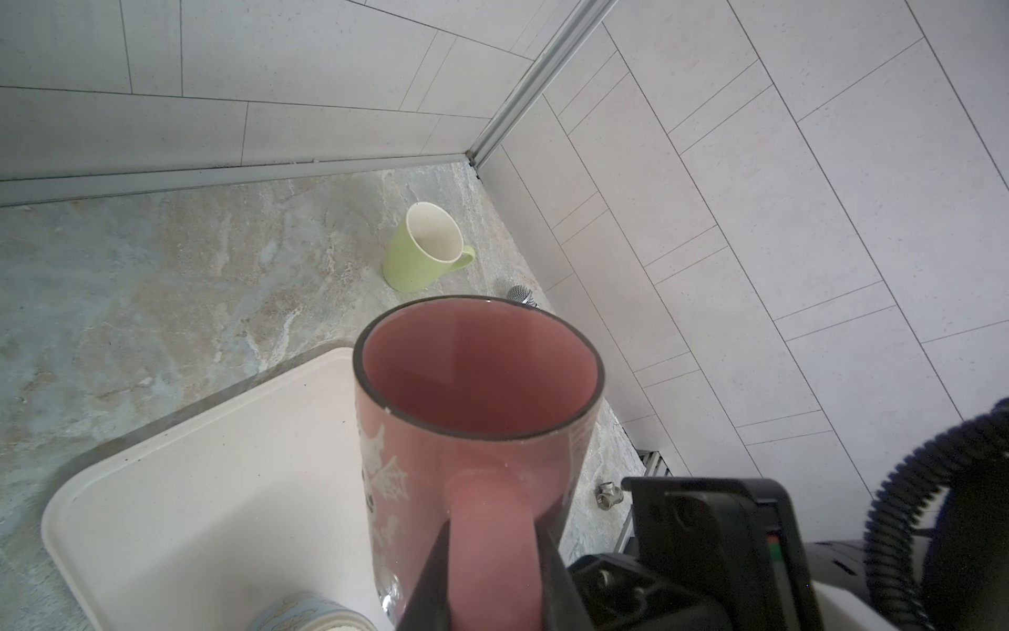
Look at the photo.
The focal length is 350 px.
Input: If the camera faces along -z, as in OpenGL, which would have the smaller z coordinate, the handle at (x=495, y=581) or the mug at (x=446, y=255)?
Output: The mug.
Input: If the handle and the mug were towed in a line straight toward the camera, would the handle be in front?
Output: Yes.
